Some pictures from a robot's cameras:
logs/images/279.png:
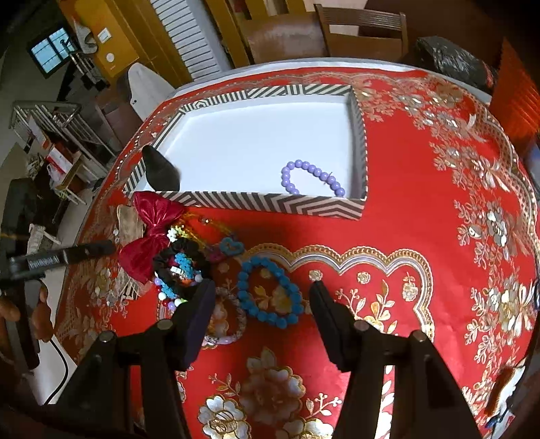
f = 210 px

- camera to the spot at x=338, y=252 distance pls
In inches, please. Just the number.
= 7.1
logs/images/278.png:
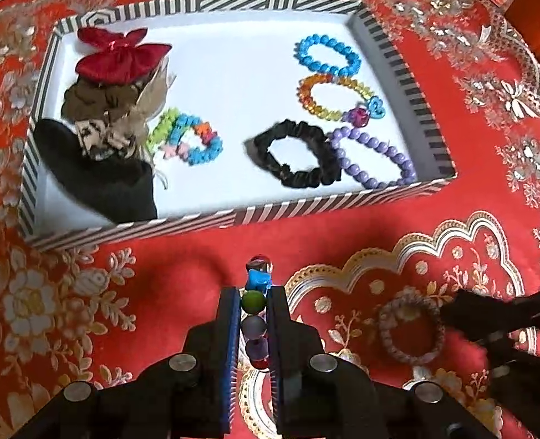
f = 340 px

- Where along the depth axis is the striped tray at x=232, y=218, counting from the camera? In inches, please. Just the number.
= 8.5
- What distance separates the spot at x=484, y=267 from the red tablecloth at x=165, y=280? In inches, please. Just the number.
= 10.5
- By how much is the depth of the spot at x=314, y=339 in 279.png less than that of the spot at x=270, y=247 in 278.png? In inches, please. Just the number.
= 3.5
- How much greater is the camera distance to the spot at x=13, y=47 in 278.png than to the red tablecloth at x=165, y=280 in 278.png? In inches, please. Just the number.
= 1.9
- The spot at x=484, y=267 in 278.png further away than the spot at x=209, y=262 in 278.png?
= Yes
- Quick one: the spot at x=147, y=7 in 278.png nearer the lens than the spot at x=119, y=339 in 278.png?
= No
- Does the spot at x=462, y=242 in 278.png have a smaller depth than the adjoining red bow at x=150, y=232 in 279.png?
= No
